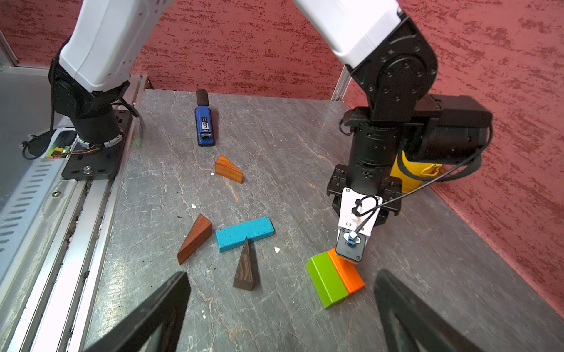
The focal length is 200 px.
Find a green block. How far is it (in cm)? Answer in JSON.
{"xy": [332, 292], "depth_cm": 26.8}
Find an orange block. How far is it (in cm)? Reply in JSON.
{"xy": [345, 268], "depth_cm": 29.5}
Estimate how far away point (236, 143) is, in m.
0.488
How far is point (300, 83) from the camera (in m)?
0.799
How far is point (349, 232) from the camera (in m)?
0.247
